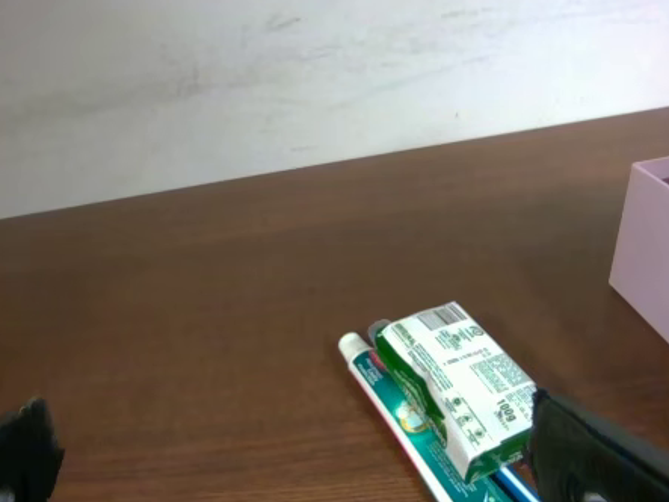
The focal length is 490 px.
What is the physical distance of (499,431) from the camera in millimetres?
231

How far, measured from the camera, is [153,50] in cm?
54.0

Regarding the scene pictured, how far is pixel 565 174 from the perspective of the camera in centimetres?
50.6

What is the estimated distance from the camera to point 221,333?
37.7cm

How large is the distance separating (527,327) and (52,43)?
566 mm

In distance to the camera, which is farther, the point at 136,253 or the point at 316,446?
the point at 136,253

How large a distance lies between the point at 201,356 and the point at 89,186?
0.386 metres

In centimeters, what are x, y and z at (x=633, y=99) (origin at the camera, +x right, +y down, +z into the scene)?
(35.1, -17.9, 60.0)

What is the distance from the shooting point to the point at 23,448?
79 millimetres

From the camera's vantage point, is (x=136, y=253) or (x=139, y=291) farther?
(x=136, y=253)

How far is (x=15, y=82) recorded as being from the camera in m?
0.549

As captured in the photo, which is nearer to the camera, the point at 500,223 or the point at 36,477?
the point at 36,477

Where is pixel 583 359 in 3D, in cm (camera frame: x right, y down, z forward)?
(15.1, 6.6, 30.9)

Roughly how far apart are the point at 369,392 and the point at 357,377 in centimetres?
1.4

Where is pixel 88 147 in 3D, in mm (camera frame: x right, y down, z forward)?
(-311, -131, 596)

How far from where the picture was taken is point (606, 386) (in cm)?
29.1

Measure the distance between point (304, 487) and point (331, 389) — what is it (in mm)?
67

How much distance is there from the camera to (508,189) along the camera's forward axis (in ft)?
1.631

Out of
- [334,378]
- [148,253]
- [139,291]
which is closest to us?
[334,378]

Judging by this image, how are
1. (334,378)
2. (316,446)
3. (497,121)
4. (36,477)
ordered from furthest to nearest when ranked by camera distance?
(497,121)
(334,378)
(316,446)
(36,477)

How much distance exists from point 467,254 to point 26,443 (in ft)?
1.231

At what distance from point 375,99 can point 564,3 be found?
0.219m

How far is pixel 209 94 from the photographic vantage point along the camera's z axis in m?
0.570
